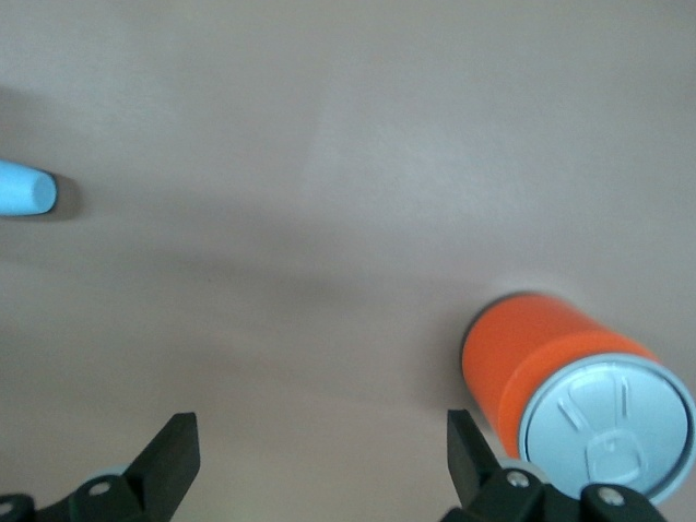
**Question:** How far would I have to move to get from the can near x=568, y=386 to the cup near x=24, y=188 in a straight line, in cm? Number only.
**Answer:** 65.4

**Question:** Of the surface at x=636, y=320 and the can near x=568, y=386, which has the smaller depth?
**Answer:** can near x=568, y=386

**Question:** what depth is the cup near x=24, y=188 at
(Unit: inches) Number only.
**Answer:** 20.7

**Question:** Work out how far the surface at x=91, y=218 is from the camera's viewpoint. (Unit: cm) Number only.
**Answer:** 58.3

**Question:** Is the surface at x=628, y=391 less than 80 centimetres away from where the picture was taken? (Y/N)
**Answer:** Y.

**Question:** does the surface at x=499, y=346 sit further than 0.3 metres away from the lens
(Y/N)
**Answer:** Y.

